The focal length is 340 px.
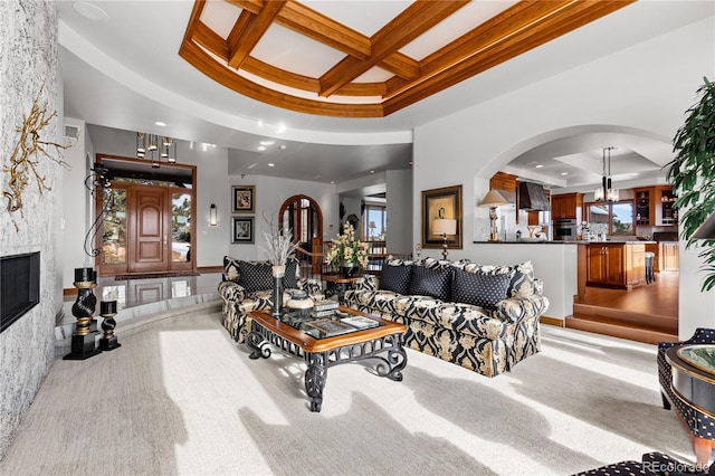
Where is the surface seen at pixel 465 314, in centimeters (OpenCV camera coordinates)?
(96, 68, 304)

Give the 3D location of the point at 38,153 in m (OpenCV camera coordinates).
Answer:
(-2.29, -0.61, 2.46)

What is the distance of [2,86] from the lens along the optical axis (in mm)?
1796

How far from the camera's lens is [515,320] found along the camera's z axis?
294cm

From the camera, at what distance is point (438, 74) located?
4324 mm

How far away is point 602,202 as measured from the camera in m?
10.1

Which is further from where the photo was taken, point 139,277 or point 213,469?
point 139,277

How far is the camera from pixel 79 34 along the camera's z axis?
3.26 m

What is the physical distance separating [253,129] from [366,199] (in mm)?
8507

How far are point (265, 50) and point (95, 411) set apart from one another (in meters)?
3.85

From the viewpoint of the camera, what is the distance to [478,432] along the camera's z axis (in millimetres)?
2021

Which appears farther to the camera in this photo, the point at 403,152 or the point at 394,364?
the point at 403,152

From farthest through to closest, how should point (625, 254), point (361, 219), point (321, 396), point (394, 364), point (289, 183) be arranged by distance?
point (361, 219) > point (289, 183) > point (625, 254) > point (394, 364) > point (321, 396)

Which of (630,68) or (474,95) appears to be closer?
(630,68)

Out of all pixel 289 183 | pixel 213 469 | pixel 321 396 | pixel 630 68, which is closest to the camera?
pixel 213 469

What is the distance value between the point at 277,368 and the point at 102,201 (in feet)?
24.8

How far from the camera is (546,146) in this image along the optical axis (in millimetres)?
6328

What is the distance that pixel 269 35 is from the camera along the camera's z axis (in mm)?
3699

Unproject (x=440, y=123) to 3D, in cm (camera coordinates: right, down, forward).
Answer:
(133, -182, 546)

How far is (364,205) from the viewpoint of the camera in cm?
1380

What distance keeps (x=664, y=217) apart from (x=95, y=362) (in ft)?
40.3

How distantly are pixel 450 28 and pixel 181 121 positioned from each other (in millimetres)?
3814

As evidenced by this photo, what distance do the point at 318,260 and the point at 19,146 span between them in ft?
26.3
